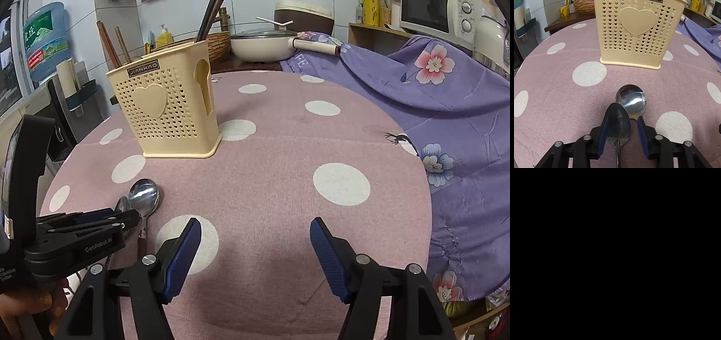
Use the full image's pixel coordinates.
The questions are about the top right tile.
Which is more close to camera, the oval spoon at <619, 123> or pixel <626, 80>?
It looks like the oval spoon at <619, 123> is nearer.
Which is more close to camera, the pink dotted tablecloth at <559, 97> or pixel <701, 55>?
It looks like the pink dotted tablecloth at <559, 97> is nearer.
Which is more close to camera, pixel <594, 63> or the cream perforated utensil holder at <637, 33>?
It looks like the cream perforated utensil holder at <637, 33> is nearer.
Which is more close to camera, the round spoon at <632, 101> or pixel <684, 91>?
It looks like the round spoon at <632, 101> is nearer.
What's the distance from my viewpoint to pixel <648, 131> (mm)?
Looks like 83 millimetres.
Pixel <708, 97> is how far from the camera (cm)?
The depth is 16.0 centimetres.
